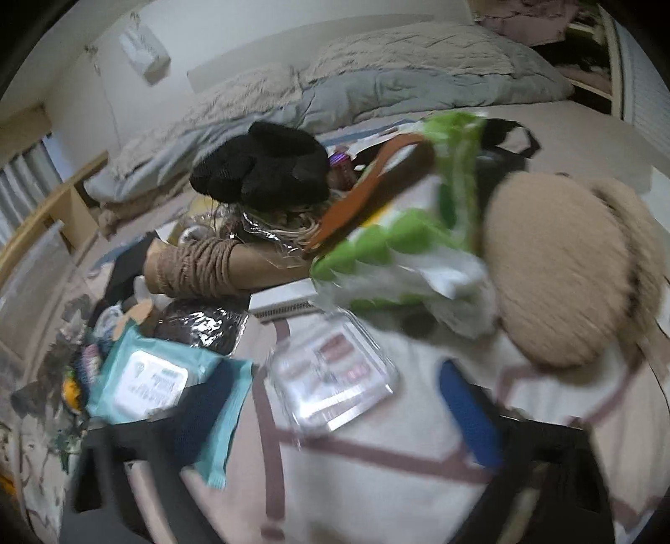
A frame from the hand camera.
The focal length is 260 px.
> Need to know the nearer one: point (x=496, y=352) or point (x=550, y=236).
Point (x=550, y=236).
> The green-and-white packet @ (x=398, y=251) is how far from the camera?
116 millimetres.
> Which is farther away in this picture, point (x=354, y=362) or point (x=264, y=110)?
Point (x=264, y=110).
